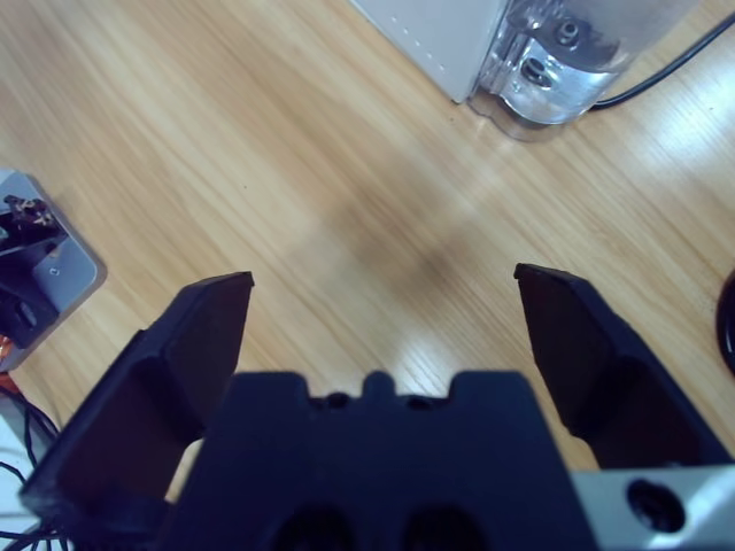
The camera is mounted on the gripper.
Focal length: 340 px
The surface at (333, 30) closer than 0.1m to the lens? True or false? false
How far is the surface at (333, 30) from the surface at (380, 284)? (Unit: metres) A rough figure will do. roughly 0.20m
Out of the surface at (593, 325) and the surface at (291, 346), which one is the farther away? the surface at (291, 346)
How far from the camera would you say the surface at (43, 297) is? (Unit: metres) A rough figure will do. roughly 0.23m
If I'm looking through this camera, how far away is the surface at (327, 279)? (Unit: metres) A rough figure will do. roughly 0.24m
